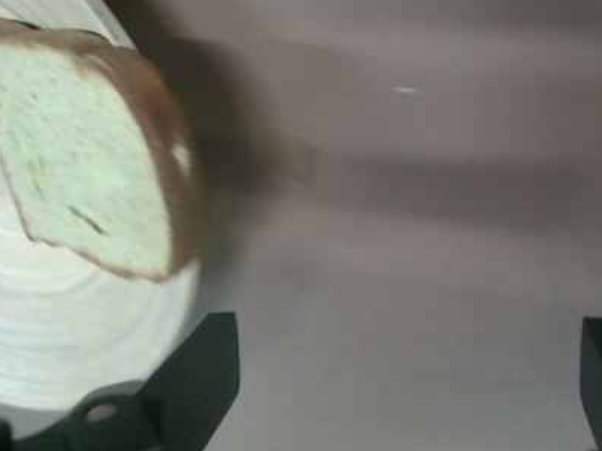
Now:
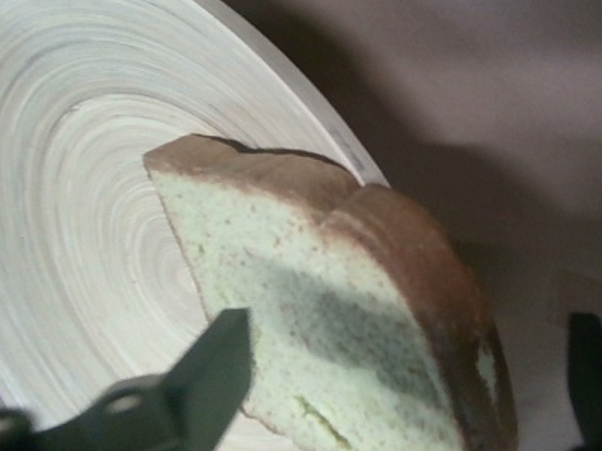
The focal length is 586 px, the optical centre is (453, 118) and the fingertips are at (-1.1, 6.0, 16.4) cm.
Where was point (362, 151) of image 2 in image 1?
[121, 29]
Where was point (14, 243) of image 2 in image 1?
out of view
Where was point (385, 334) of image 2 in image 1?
[119, 138]
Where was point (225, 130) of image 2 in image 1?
[22, 14]
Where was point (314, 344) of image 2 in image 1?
[80, 158]
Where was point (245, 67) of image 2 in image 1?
out of view
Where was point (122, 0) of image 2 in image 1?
out of view
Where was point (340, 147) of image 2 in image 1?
[104, 24]
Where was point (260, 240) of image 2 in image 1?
[41, 84]
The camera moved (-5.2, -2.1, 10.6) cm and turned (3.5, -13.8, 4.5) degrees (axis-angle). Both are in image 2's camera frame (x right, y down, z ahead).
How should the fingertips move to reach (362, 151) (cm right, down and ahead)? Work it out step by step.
Same point in image 1: (121, 29)
Lens distortion: small
With the camera's turn undone = (121, 29) rotated by (-3.5, 13.8, -4.5) degrees = (285, 91)
Shift in x = 285 − 362 = -77 px
Pixels from centre = 285 − 453 = -168 px
Depth = (focal length × move right − pixels from centre × move ahead) ÷ shift = (586 × (-5.2) − (-168) × 10.6) ÷ (-77) = (-3047.2 − (-1780.8)) ÷ (-77) = -1266.4 ÷ (-77) = 16.4 cm
Right of the camera = (x − centre x) × depth ÷ focal length = (362 − 453) × 16.4 ÷ 586 = -2.5 cm
Down from the camera = (y − centre y) × depth ÷ focal length = (151 − 118) × 16.4 ÷ 586 = 0.9 cm
Offset = (right, down, depth) − fingertips = (-2.5, 0.9, 16.4) − (-1.1, 6.0, 16.4) = (-1.4, -5.1, 0.0) cm
Between the fingers? no
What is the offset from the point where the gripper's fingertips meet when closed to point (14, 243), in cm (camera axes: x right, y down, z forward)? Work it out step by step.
Same point in image 1: out of view, so can't triangulate
Depth ≈ 28.3 cm
Right of the camera ≈ -21.5 cm
Down from the camera ≈ 6.1 cm
Offset = (right, down, depth) − fingertips = (-21.5, 6.1, 28.3) − (-1.1, 6.0, 16.4) = (-20.4, 0.1, 11.9) cm
Between the fingers? no
